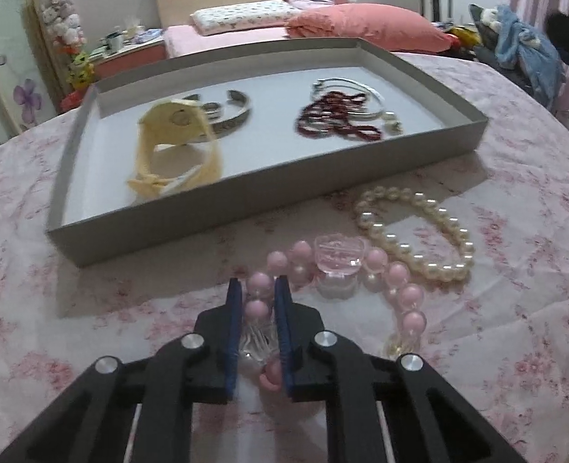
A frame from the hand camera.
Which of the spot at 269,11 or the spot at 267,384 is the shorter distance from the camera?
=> spot at 267,384
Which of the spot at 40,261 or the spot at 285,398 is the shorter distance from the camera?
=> spot at 285,398
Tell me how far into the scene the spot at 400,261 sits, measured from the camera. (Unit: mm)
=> 139
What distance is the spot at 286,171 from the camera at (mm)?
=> 134
